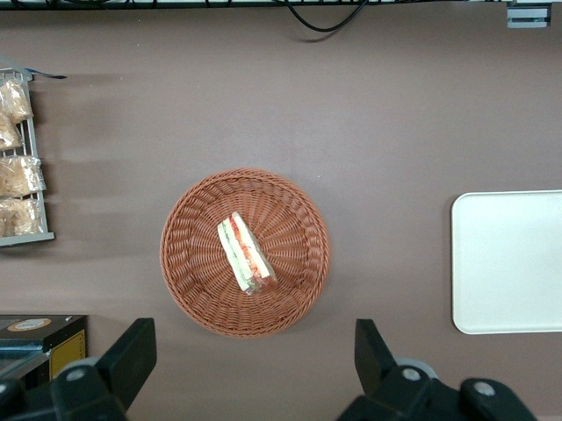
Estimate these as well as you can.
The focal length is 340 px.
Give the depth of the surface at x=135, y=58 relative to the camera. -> 63.1 centimeters
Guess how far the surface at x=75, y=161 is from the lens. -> 63.7 centimeters
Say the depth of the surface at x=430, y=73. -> 62.7 centimeters
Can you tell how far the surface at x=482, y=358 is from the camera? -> 63.9 centimeters
